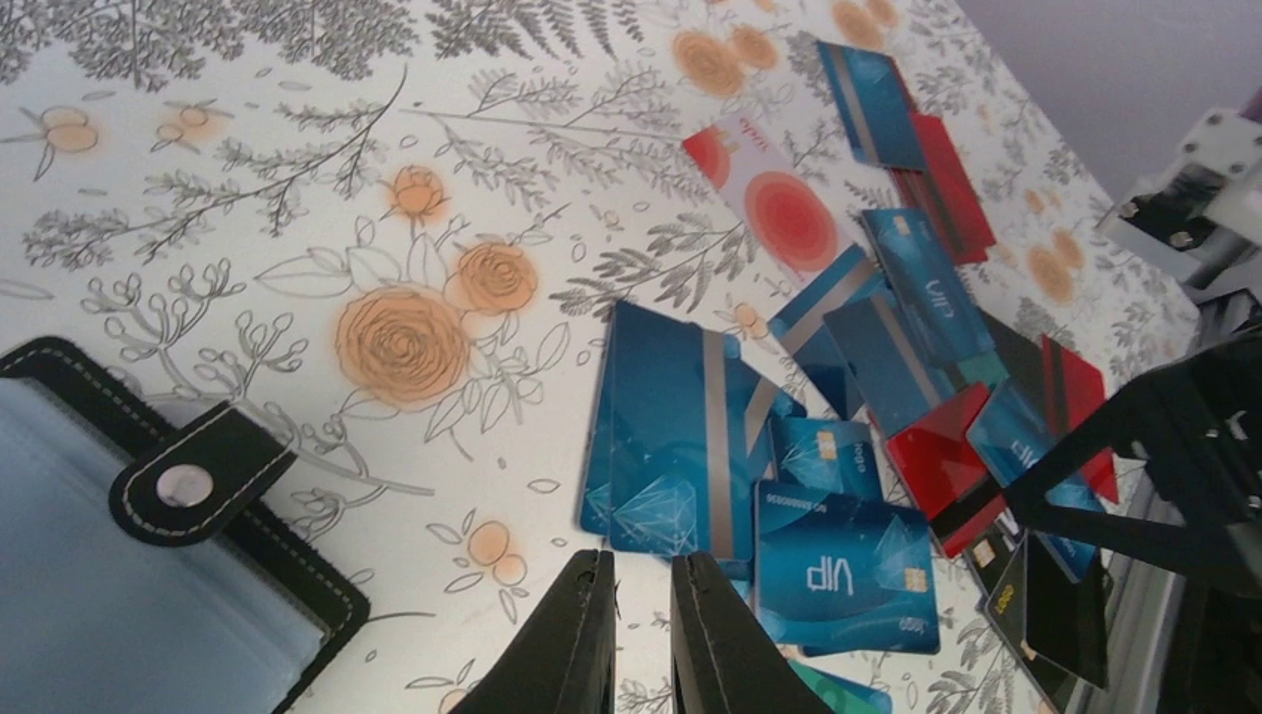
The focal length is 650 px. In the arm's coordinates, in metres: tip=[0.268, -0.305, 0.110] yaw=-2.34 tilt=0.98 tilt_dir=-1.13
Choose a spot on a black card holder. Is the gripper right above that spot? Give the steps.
Black card holder: at (134, 580)
Spot straight below the gripper: (478, 626)
Gap right in the picture ~ -0.080 m
Gap up in the picture ~ 0.006 m
Picture right, in the arm's axes = (cos(yaw), sin(yaw)) = (cos(-2.34), sin(-2.34)) = (-0.696, -0.718)
Picture up, in the arm's axes = (-sin(yaw), cos(yaw)) = (0.718, -0.696)
Move = gap right * picture right + gap up * picture up = -0.080 * (-0.696, -0.718) + 0.006 * (0.718, -0.696) = (0.060, 0.053) m
New position = tip + move = (0.268, -0.305) + (0.060, 0.053) = (0.328, -0.252) m
Length of the move = sqrt(0.060**2 + 0.053**2) = 0.080 m
Lined up (within 0.02 m)? 0.080 >= 0.02, so no
